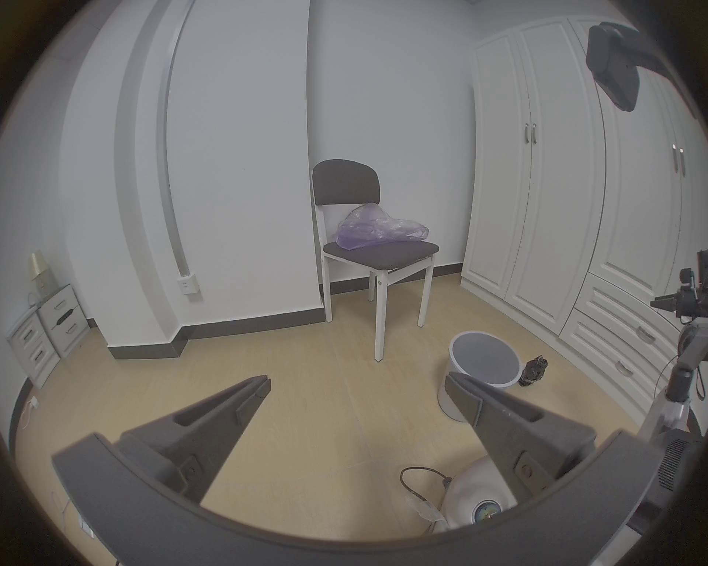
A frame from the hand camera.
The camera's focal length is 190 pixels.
[INFO] 3D distance between the point at x=328, y=169 and the point at x=455, y=177: 3.4 feet.
[INFO] nearer the camera, the point at x=417, y=285 or the point at x=328, y=169: The point at x=328, y=169.
[INFO] the point at x=364, y=232 or the point at x=438, y=284 farther away: The point at x=438, y=284.
[INFO] Euclidean the point at x=417, y=285–the point at x=358, y=293: 1.5 feet.
[INFO] the point at x=358, y=293 range from camera: 4.3 feet.
[INFO] distance camera to the point at x=219, y=215: 2.2 feet.
